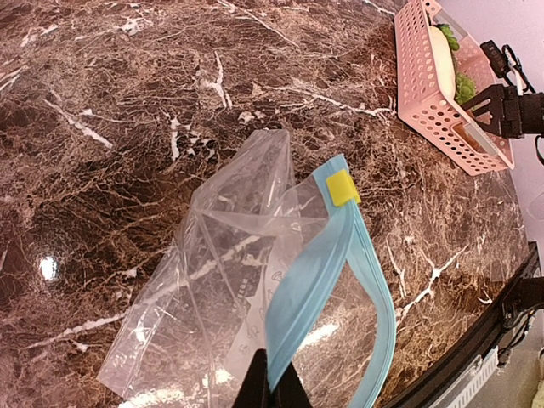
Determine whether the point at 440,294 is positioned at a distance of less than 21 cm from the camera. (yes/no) No.
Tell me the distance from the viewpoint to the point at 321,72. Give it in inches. ~12.4 in.
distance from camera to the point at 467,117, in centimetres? ~28.8 cm.
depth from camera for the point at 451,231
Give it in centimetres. ~34.6 cm.
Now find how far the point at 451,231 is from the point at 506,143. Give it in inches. ~7.5 in.
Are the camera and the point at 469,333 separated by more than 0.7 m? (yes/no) No.
